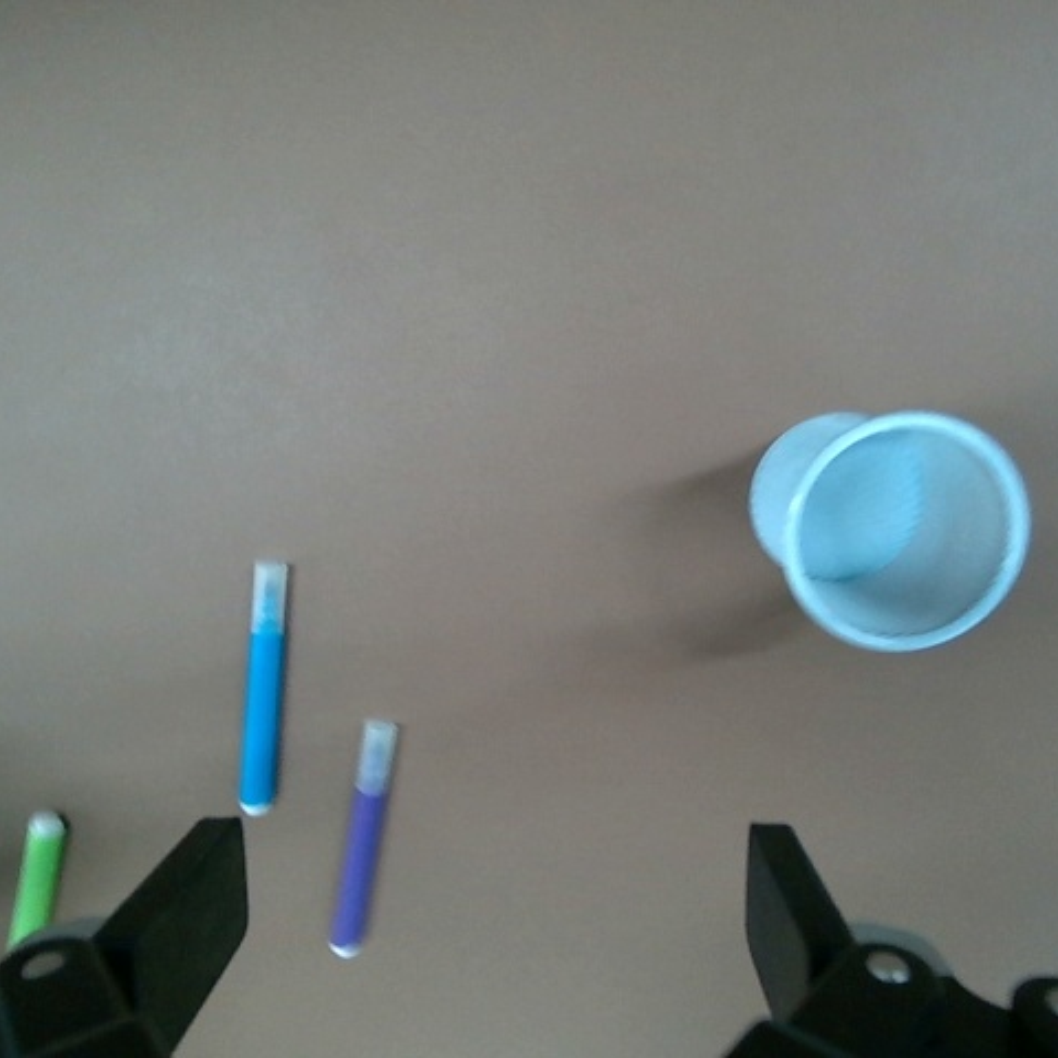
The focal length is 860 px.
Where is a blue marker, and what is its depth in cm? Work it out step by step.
Pixel: (272, 574)
Endpoints: (256, 814), (271, 564)
Apparent size = √((271 - 256)² + (814 - 564)²) = 250 px
True size ≈ 13.3 cm
Distance = focal length · true size / apparent size = 860 · 13.3 / 250 = 45.8 cm
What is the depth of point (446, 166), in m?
0.392
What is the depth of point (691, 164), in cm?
38.8
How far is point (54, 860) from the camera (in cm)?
45.2
